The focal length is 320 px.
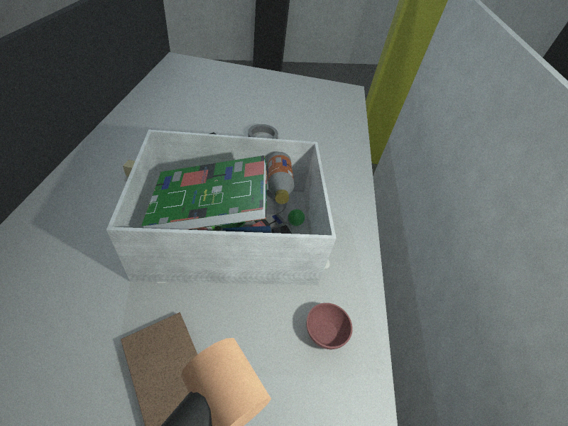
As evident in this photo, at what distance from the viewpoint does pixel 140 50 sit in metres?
1.183

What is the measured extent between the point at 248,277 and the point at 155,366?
232 mm

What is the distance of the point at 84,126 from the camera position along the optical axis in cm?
94.4

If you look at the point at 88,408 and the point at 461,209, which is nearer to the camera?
the point at 88,408

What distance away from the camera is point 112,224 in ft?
1.798

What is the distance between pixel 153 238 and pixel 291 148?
0.396m

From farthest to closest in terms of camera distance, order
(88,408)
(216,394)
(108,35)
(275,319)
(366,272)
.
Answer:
(108,35), (366,272), (275,319), (88,408), (216,394)

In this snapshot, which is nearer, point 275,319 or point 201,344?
point 201,344

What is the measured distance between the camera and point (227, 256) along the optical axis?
24.18 inches

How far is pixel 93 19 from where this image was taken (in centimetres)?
90.4

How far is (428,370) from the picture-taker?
2.819 feet

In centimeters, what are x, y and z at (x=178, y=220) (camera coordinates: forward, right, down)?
(58.2, -19.3, 1.4)

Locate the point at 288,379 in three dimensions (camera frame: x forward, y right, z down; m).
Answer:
(0.575, 0.008, 0.300)

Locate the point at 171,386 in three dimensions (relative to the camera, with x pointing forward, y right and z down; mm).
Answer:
(528, -186, 287)

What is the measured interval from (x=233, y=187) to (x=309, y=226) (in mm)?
255

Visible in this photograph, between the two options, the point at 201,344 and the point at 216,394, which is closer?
the point at 216,394

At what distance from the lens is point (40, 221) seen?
29.11 inches

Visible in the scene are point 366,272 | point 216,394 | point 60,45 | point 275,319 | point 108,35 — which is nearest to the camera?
point 216,394

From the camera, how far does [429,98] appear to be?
1175 millimetres

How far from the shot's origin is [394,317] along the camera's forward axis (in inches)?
45.22

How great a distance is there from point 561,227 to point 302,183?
548mm

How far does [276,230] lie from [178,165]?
0.306m

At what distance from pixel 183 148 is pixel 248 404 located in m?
0.654
